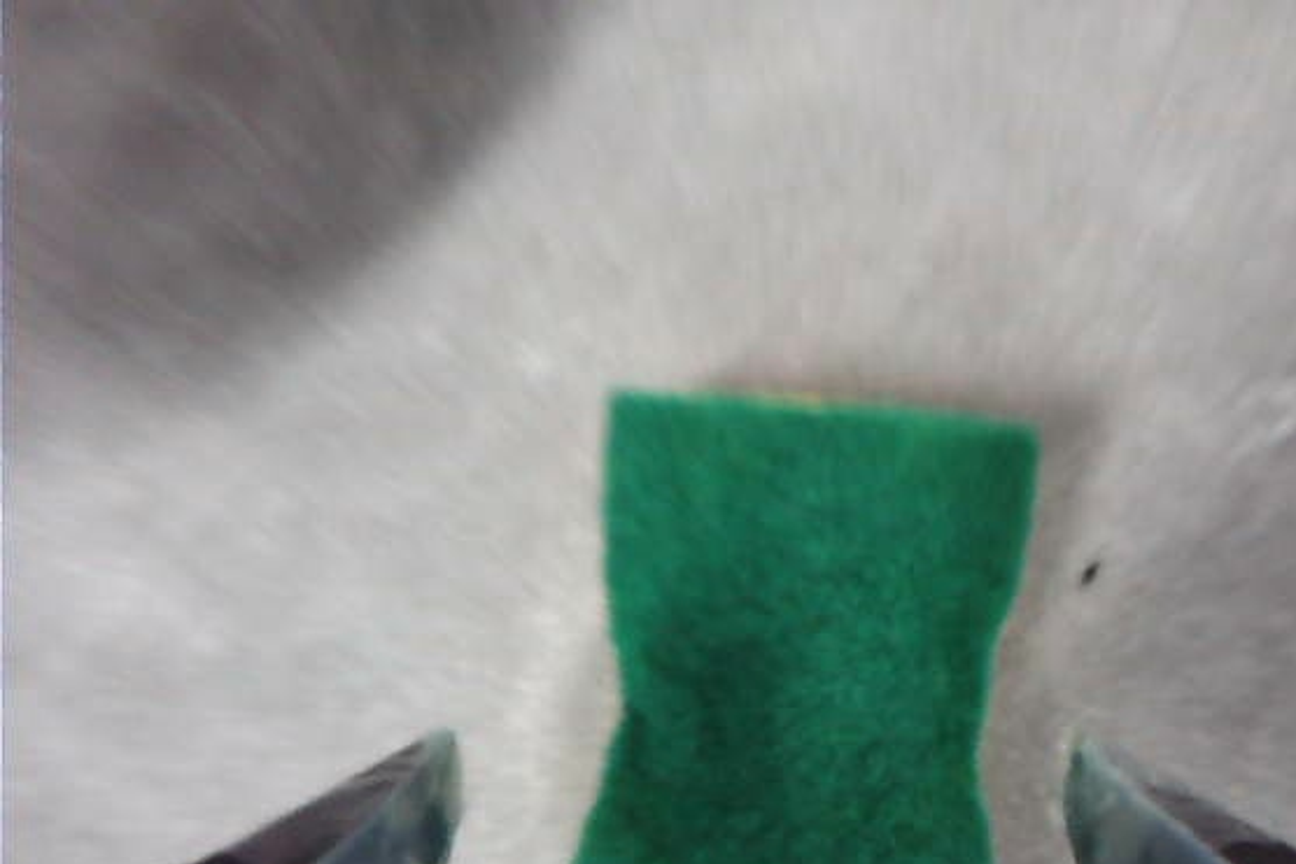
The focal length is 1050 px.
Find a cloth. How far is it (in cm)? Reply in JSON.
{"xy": [805, 781], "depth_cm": 16.1}
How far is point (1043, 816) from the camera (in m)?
0.191
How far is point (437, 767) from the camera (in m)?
0.120
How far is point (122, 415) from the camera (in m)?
0.202
